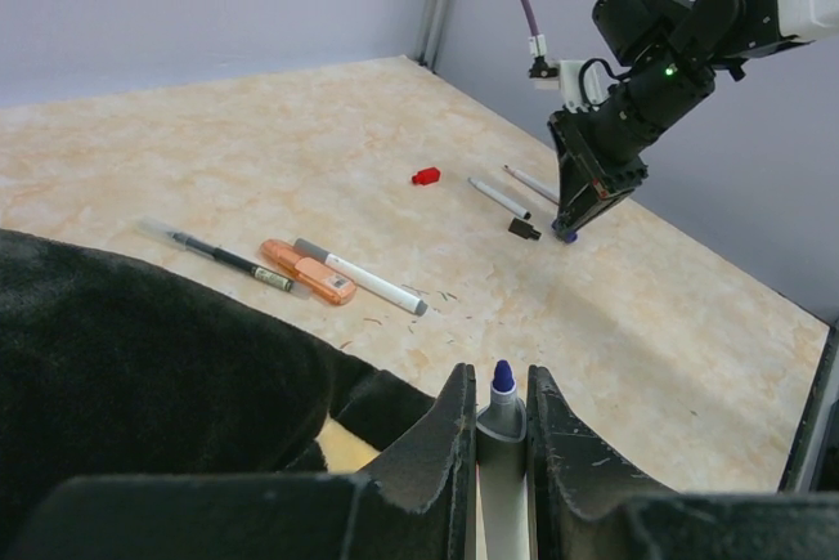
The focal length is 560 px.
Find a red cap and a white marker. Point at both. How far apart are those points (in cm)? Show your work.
Red cap: at (429, 174), depth ≈ 60.0 cm
White marker: at (368, 282), depth ≈ 45.5 cm
Gap across the image ≈ 12.7 cm
Depth gap = 60.0 - 45.5 = 14.5 cm
Distance = √(gap across the image² + depth gap²) = √(12.7² + 14.5²) = 19.3 cm
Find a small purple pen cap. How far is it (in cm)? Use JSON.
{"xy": [505, 379], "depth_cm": 12.3}
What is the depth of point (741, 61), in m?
0.449
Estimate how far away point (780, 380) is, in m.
0.550
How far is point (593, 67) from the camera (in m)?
0.533
